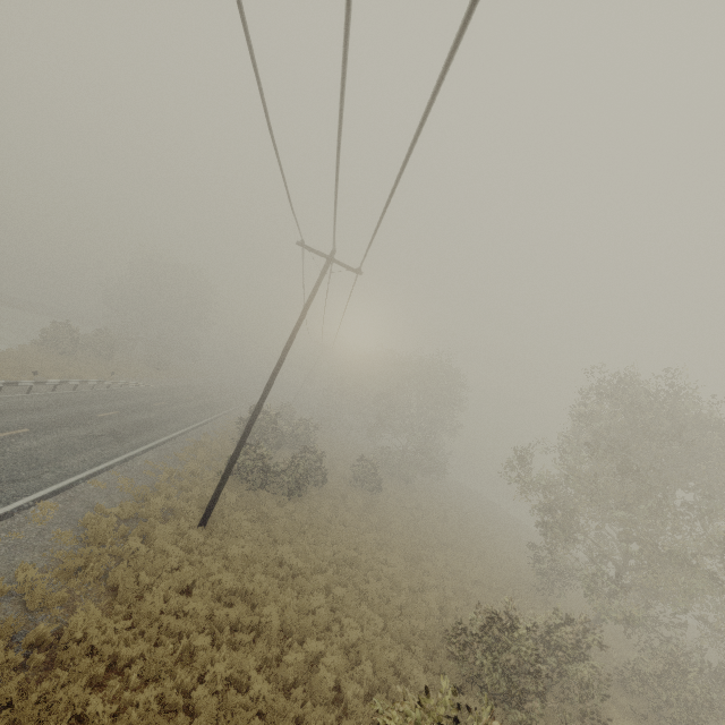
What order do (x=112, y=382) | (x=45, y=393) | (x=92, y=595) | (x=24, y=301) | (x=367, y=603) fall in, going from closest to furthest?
(x=92, y=595)
(x=367, y=603)
(x=45, y=393)
(x=112, y=382)
(x=24, y=301)

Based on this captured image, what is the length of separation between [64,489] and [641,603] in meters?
28.0

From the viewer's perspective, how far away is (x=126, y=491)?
14.5 metres

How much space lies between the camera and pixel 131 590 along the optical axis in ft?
31.1

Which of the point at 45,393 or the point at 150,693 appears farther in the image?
the point at 45,393

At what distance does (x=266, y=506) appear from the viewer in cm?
1858

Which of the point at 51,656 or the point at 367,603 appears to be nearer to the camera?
the point at 51,656

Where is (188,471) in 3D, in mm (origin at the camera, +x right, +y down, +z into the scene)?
(-8852, 5565, 18453)

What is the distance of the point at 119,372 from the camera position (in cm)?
3459

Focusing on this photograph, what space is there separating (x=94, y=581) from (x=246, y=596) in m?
4.18

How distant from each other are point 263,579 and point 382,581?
5.66 m

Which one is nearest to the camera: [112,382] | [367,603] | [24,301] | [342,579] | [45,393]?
[367,603]

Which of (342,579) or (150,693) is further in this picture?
(342,579)

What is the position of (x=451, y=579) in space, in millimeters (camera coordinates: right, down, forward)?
(4519, 11024, 18422)

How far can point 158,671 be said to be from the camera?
780cm

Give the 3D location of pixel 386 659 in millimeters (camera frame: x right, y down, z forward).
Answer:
(730, 8908, 10859)
